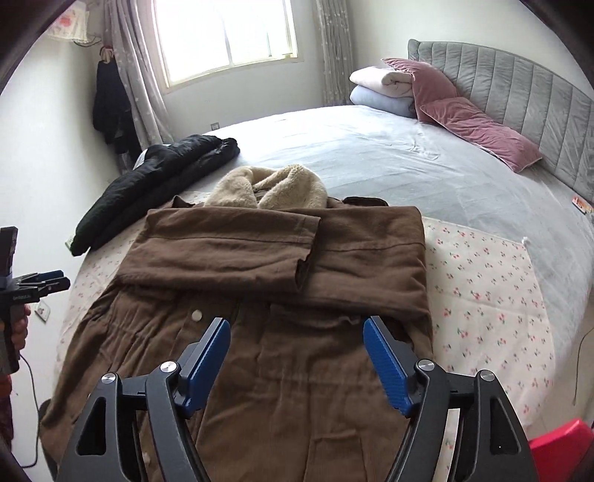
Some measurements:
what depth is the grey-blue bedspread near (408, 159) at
I'd say 62.8cm.

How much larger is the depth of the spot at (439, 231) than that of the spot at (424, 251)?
8.3cm.

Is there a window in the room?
Yes, there's a bright window on the back wall.

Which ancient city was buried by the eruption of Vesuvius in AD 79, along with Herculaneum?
Pompeii was buried in that eruption.

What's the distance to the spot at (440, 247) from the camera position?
About 36.4cm from the camera.

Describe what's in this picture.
A bedroom seen from a gripper camera, with a partly folded brown coat, a black puffy garment and pillows on a bed, and blue-padded gripper jaws in the foreground.

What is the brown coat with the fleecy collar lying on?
On the bed.

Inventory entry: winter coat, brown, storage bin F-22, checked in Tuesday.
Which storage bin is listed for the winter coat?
The winter coat is listed in bin F-22.

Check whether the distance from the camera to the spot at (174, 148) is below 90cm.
Yep

